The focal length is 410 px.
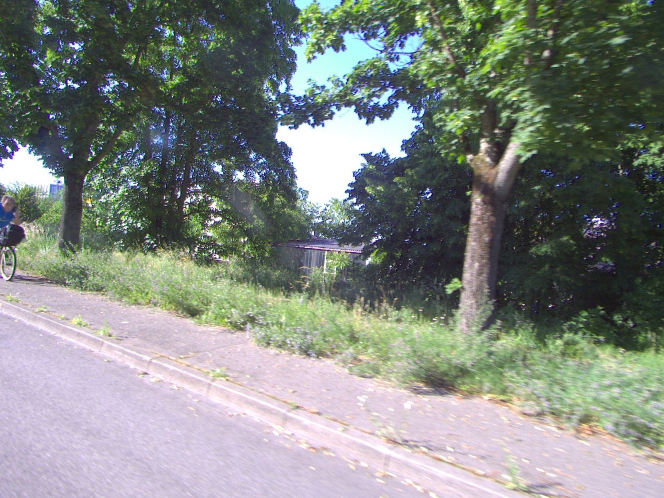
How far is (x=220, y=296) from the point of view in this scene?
6.61m

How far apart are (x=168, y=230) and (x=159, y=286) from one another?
1012 cm

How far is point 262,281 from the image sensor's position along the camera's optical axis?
11835 mm

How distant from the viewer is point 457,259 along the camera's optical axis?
13132 millimetres

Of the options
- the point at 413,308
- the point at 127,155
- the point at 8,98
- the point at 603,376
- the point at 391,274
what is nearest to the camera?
the point at 603,376

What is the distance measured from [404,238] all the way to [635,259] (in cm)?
673

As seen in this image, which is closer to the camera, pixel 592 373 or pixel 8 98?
pixel 592 373

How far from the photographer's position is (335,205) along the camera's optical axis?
48.9 meters

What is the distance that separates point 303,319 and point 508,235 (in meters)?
10.7

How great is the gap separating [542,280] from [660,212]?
3682 millimetres

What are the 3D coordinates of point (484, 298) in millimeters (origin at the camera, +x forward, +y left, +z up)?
(5754, -2162, -676)

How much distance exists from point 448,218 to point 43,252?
12.0m

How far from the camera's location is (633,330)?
10173 millimetres

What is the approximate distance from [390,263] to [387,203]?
2.35 meters

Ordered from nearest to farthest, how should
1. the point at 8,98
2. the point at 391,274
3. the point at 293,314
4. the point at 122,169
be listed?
1. the point at 293,314
2. the point at 8,98
3. the point at 391,274
4. the point at 122,169

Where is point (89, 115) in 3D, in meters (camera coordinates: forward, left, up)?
(9.53, 5.53, 2.92)

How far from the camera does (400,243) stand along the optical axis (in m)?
14.2

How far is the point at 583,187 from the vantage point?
390 inches

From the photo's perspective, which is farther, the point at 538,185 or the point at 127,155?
the point at 127,155

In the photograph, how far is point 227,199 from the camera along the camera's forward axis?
1744 centimetres

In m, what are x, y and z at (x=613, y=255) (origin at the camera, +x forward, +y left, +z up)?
(10.32, -7.17, -0.16)

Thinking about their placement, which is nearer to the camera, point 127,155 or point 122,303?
point 122,303

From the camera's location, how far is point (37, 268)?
1017cm
